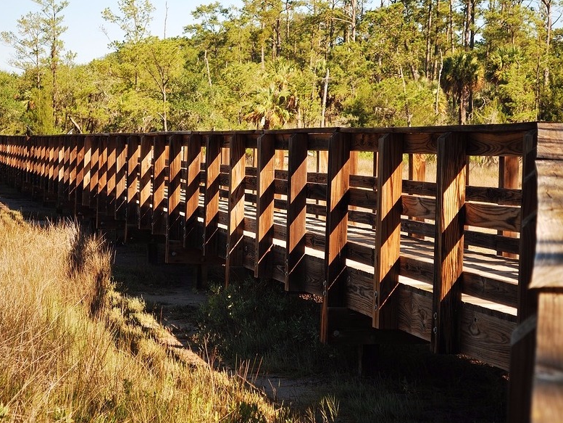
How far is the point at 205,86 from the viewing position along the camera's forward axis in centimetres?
5336

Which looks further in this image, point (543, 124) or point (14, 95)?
point (14, 95)

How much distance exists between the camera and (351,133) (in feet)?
20.6

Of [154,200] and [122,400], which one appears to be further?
[154,200]

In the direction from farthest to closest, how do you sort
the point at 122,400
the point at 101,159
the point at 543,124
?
1. the point at 101,159
2. the point at 122,400
3. the point at 543,124

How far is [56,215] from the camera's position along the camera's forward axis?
66.9ft

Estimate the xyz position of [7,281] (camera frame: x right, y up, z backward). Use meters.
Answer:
(-2.74, -0.70, -7.88)

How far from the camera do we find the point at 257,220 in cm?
777

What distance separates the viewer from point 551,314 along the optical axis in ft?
3.40

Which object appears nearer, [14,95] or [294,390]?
[294,390]

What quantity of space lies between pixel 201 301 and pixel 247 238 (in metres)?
2.83

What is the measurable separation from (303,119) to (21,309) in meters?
47.1

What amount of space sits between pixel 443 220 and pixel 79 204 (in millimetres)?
13428

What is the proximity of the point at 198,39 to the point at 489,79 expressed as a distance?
39242 millimetres

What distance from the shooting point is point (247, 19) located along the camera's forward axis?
76.5 metres

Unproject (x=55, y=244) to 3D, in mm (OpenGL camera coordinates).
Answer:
(-3480, -502, -12119)

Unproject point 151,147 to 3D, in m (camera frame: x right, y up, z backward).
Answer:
(-2.14, 1.05, -12.98)

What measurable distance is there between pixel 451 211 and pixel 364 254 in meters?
1.47

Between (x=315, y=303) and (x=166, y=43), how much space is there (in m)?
47.4

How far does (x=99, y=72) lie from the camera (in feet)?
211

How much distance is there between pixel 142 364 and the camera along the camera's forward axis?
5914 millimetres

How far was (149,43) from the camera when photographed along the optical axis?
2157 inches

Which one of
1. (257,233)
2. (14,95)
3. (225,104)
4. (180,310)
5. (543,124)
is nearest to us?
(543,124)
